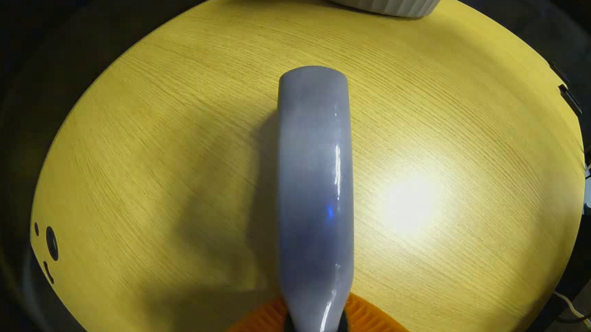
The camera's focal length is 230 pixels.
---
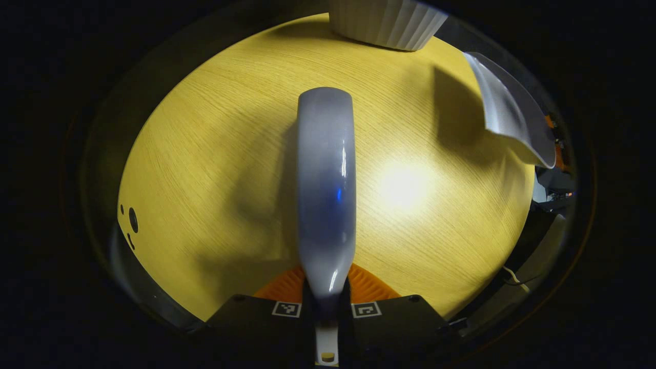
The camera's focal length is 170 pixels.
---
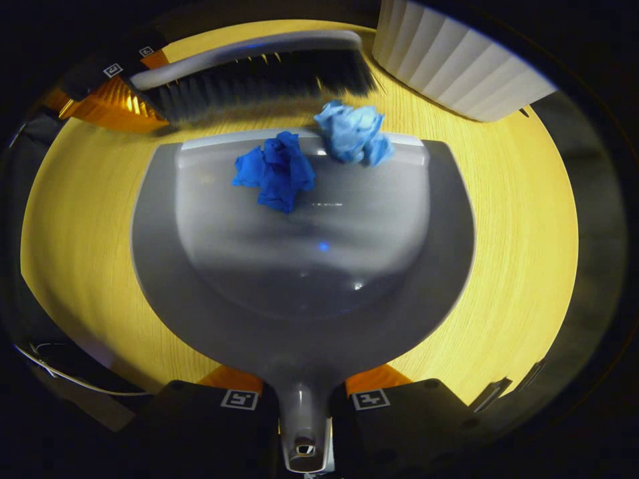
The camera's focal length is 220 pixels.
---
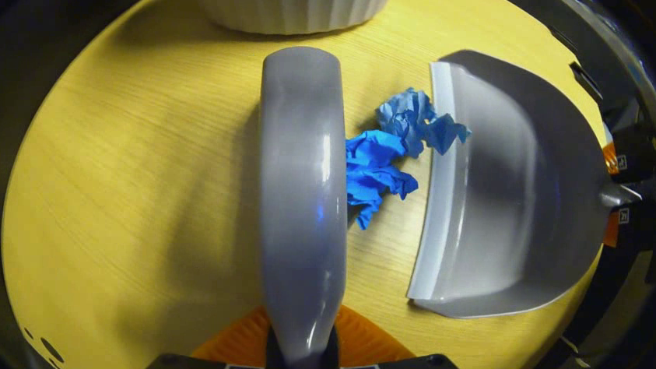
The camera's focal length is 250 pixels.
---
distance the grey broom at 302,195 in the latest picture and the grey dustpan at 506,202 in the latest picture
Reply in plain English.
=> The distance separating the grey broom at 302,195 in the latest picture and the grey dustpan at 506,202 in the latest picture is roughly 17.7 centimetres.
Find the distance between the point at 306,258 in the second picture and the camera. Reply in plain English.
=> The z-distance from the camera to the point at 306,258 in the second picture is 8.8 centimetres.
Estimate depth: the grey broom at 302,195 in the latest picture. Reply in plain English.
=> The grey broom at 302,195 in the latest picture is at a depth of 8.7 centimetres.
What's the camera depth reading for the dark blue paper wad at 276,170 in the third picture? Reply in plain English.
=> Along the camera's viewing axis, the dark blue paper wad at 276,170 in the third picture is 13.0 centimetres out.
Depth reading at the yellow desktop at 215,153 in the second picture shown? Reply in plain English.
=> The depth of the yellow desktop at 215,153 in the second picture shown is 11.5 centimetres.
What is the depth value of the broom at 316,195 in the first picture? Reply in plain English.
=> The broom at 316,195 in the first picture appears at a camera distance of 8.6 centimetres.
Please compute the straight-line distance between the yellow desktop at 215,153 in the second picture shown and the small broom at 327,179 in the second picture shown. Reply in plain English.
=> The vector from the yellow desktop at 215,153 in the second picture shown to the small broom at 327,179 in the second picture shown has a length of 10.4 centimetres.
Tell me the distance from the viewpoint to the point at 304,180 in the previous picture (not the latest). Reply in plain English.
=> The depth of the point at 304,180 in the previous picture (not the latest) is 13.1 centimetres.
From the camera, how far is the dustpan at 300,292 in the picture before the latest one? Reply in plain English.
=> The distance from the camera to the dustpan at 300,292 in the picture before the latest one is 13.1 centimetres.
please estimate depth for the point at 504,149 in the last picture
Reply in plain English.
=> The point at 504,149 in the last picture sits 17.6 centimetres from the camera.
